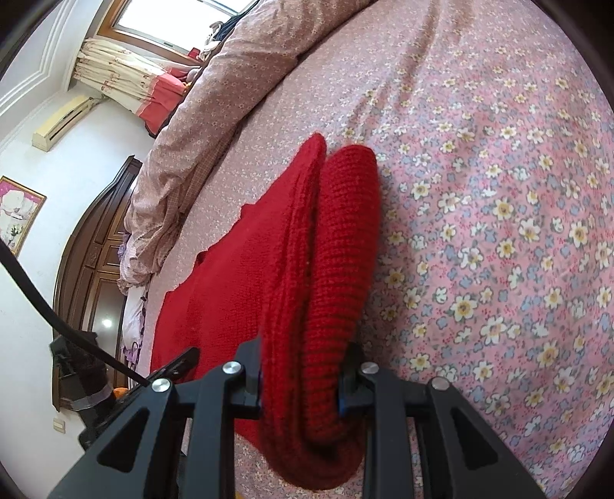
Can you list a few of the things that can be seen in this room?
Bed, red knitted fabric, curtain, headboard, framed picture
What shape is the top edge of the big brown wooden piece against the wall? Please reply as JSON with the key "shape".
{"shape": "curved"}
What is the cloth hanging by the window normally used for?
It is normally used to cover the window for privacy and to block out light.
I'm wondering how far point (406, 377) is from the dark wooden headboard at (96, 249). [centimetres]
186.6 cm.
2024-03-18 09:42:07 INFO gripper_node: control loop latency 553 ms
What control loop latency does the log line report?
553 ms
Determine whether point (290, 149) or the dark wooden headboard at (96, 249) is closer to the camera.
Point (290, 149).
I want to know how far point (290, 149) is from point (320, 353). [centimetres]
24.9 cm.
